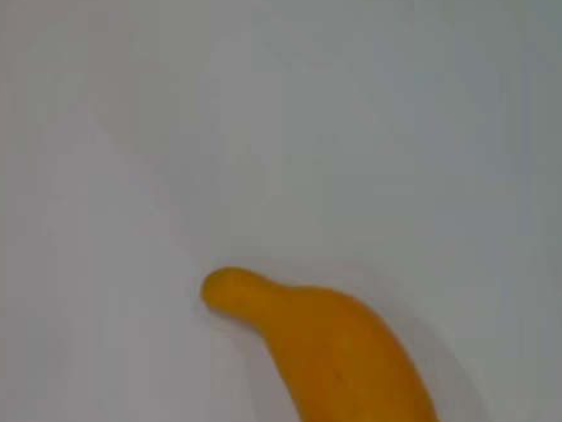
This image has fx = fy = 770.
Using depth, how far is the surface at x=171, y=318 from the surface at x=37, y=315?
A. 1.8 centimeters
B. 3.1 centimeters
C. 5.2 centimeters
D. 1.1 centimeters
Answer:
C. 5.2 centimeters
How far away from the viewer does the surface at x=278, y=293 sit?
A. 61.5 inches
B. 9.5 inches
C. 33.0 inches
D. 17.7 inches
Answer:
B. 9.5 inches
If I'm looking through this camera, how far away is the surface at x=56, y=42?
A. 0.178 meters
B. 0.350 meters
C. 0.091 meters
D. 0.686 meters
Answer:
B. 0.350 meters
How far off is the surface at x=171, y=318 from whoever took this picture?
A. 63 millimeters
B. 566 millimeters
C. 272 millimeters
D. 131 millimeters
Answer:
C. 272 millimeters
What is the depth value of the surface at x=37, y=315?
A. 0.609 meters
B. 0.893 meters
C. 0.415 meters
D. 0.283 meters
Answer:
D. 0.283 meters
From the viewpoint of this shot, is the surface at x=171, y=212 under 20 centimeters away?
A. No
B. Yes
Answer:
A. No
